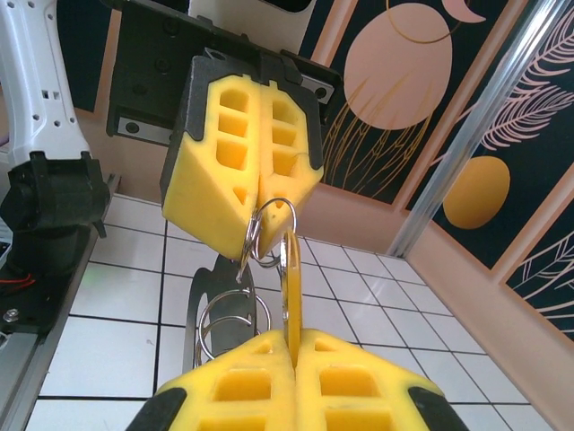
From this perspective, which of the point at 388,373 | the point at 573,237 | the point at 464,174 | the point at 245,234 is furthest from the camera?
the point at 464,174

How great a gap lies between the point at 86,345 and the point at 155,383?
84 millimetres

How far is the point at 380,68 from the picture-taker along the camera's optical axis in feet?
2.42

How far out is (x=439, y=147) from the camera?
865 millimetres

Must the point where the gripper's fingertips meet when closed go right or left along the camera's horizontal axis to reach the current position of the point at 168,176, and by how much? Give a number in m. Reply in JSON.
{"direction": "left", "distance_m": 0.043}

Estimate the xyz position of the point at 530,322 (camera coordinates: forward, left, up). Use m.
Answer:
(0.655, -0.455, -0.193)

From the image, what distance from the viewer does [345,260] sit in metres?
0.78

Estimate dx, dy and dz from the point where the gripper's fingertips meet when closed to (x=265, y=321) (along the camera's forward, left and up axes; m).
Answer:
(0.415, 0.032, -0.111)

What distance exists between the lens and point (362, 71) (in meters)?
0.73

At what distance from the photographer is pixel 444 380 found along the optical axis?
549 millimetres

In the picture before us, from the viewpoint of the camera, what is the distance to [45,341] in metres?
0.35

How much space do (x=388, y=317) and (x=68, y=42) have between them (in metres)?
0.72

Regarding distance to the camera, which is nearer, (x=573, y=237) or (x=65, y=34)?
(x=65, y=34)

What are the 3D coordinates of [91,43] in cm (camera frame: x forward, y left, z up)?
(58.8, 32.7, 29.4)

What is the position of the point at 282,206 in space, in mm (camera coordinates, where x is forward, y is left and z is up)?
(115, 1, 4)

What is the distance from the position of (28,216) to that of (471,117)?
0.88 m

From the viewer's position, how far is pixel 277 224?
0.11 meters

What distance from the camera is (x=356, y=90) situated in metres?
0.75

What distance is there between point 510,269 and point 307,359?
781 mm

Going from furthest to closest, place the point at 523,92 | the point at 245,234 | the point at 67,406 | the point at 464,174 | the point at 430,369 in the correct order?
the point at 464,174, the point at 523,92, the point at 430,369, the point at 67,406, the point at 245,234

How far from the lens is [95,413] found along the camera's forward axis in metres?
0.31

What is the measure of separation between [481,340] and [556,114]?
1.551 feet

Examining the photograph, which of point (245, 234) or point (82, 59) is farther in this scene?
point (82, 59)

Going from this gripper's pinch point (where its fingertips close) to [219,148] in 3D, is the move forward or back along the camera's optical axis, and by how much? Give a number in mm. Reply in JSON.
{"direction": "forward", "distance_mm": 21}

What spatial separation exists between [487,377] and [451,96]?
58.8 centimetres

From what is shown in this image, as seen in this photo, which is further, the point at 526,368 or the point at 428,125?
the point at 428,125

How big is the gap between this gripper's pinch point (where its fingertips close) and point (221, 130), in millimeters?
75
